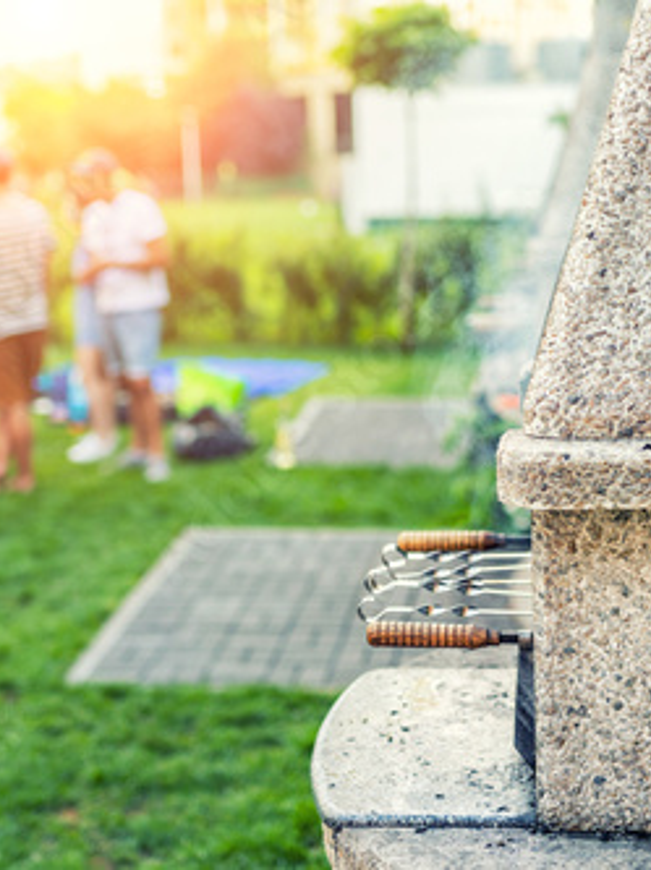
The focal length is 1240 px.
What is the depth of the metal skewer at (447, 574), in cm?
221.5
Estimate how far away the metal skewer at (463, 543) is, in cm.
212.5
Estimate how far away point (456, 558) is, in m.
2.232
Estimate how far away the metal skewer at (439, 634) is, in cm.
193.5
